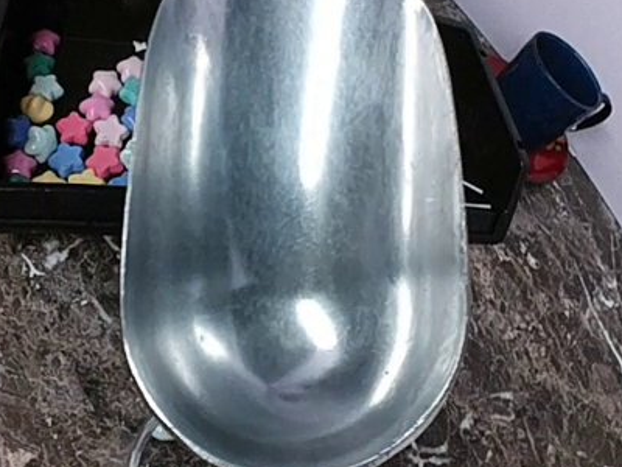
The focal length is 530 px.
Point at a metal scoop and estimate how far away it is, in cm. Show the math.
Position in the image: (294, 276)
Edge pixels: (123, 264), (465, 264)
Apparent size = 465 - 123 = 342 px
Actual size ≈ 5.7 cm
Depth = focal length · actual size / apparent size = 530 · 5.7 / 342 = 8.8 cm
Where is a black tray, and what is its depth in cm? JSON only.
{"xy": [100, 3], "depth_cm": 33.6}
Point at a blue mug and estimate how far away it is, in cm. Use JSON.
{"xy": [549, 86], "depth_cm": 40.5}
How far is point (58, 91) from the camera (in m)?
0.32
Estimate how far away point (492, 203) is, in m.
0.39
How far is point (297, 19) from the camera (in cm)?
9.7
